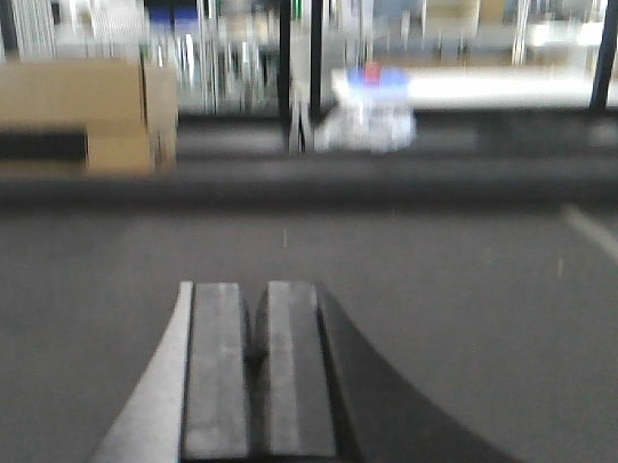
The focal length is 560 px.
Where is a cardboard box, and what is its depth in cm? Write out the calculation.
Pixel: (113, 108)
Edge pixels: (34, 63), (34, 170)
Span in pixels = 170 - 63 = 107 px
Actual span ~ 19.0 cm
Depth = focal length * actual span / span in pixels = 560 * 19.0 / 107 = 99.4 cm
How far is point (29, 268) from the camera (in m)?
0.874
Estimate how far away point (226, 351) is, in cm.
8.7
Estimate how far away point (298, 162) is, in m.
1.145
